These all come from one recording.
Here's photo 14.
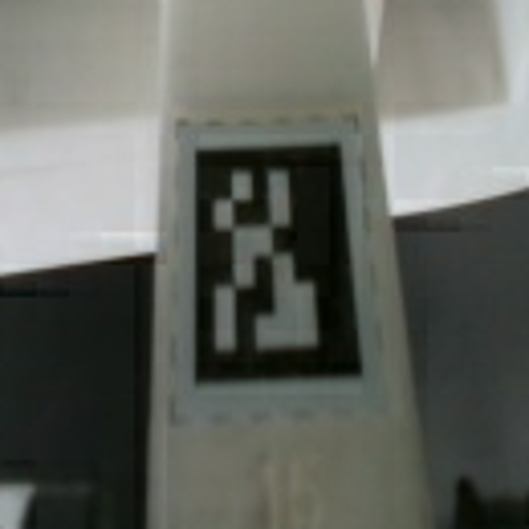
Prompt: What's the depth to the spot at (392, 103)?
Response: 0.144 metres

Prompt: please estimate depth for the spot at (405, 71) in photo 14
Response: 0.147 metres

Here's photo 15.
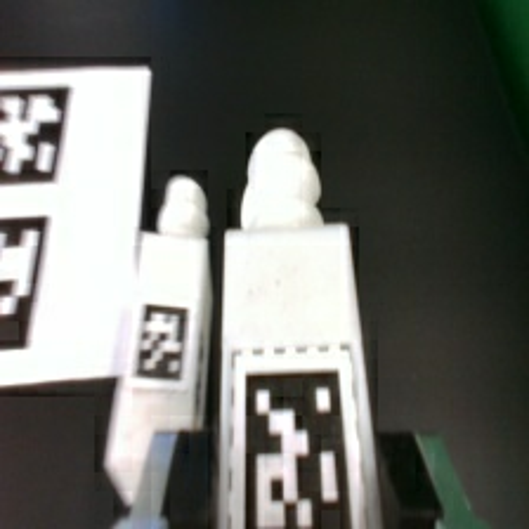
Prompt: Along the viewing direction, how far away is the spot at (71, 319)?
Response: 0.198 metres

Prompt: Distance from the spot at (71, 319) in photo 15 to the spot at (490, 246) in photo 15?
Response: 0.243 metres

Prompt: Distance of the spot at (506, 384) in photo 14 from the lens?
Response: 0.273 metres

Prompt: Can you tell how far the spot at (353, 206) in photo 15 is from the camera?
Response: 0.235 metres

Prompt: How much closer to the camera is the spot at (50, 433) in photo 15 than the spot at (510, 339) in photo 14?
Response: 0.079 metres

